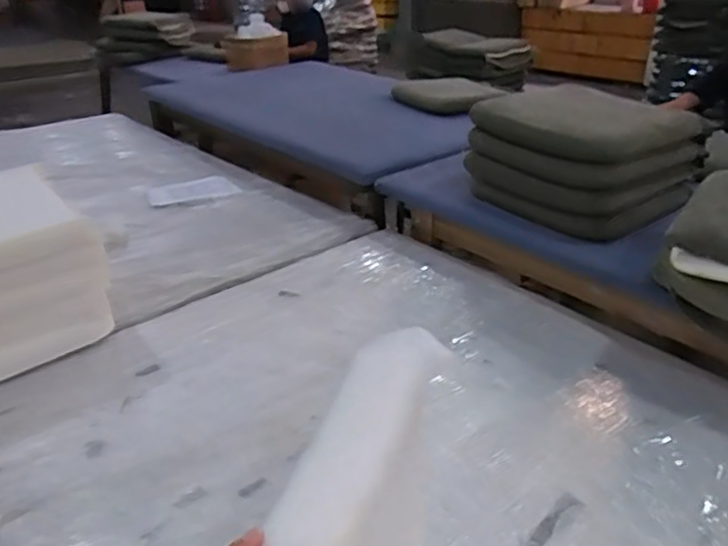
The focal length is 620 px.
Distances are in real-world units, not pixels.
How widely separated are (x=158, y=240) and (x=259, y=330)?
0.620m

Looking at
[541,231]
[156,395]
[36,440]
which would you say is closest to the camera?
[36,440]

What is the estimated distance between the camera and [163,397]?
1186mm

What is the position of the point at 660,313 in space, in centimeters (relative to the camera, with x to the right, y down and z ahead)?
(62.1, 8.5, 131.2)

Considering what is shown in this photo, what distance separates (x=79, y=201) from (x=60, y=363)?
1.073 m

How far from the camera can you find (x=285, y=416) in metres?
1.123

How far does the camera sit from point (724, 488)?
3.146 ft

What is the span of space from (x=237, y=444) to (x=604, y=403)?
67.2 cm

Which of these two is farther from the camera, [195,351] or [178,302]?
[178,302]

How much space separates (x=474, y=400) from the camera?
1.168 meters

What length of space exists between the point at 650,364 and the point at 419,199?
2.555 feet

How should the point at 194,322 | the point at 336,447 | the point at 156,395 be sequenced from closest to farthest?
the point at 336,447 < the point at 156,395 < the point at 194,322

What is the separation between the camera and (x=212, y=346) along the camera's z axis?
4.325ft

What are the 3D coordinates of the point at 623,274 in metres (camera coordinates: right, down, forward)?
(0.554, 0.004, 1.333)

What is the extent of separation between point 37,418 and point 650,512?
1.054 m

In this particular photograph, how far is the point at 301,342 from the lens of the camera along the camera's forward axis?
4.298 ft

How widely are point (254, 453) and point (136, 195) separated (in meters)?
1.351

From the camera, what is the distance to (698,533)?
2.948 ft

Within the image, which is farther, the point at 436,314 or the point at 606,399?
the point at 436,314

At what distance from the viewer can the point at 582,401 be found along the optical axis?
1155 mm

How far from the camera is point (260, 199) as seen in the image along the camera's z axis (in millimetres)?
2102

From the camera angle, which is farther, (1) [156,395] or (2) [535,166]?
(2) [535,166]

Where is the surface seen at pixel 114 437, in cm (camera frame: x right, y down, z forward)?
(-45.0, 29.6, 109.5)
